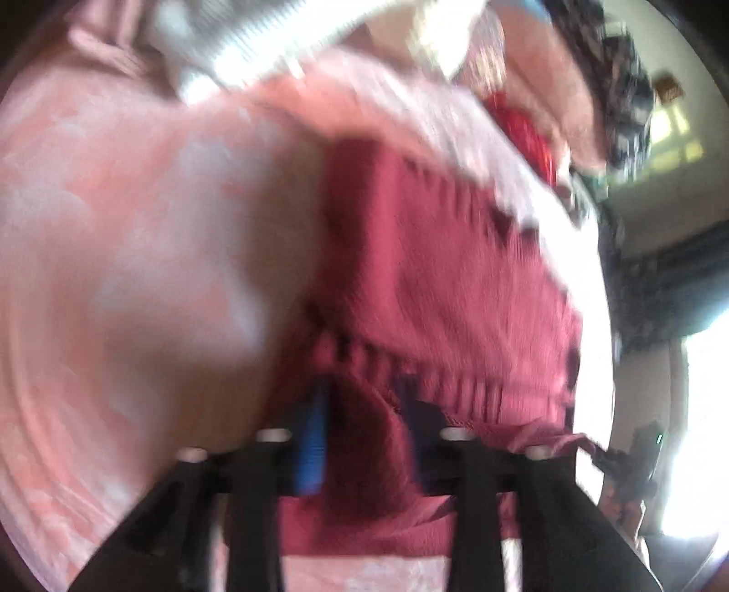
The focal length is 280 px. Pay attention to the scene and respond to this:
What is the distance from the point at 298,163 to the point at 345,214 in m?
0.074

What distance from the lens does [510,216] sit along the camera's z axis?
320mm

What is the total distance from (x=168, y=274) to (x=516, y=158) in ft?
2.159

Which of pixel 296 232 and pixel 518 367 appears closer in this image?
pixel 296 232

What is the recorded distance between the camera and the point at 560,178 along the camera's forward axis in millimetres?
584

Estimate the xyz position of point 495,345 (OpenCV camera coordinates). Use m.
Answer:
(0.129, 0.035, 0.251)

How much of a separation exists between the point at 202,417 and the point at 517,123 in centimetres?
77.4

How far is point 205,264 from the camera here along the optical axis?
15.6 centimetres

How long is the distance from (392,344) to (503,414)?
16.4cm

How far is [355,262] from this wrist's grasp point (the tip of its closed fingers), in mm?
78

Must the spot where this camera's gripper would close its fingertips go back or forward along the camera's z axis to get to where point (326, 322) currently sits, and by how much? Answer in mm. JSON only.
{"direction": "forward", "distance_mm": 42}

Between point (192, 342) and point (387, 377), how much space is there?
0.129 metres

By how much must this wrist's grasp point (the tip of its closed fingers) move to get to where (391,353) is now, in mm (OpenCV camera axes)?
(20, -4, 63)

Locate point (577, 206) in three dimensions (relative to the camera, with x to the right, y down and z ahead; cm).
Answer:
(60.2, -29.3, 58.1)

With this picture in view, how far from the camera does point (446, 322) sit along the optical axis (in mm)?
229

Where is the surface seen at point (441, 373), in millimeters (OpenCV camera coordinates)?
(63, 52, 216)

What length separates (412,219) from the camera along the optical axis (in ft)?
0.766

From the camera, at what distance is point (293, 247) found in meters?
0.189

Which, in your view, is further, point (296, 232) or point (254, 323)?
point (296, 232)

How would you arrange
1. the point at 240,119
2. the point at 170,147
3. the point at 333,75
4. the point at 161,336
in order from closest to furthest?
the point at 161,336 → the point at 170,147 → the point at 240,119 → the point at 333,75

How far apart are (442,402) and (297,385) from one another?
119 mm

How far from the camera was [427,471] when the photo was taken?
2.83 inches

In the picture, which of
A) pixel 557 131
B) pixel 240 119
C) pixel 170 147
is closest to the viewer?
pixel 170 147

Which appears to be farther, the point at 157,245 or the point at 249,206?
the point at 249,206

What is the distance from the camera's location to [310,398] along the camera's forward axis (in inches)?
4.01

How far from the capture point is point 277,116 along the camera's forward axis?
20.7 cm

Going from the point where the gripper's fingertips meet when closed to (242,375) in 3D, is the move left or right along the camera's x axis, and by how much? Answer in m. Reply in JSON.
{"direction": "left", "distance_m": 0.072}
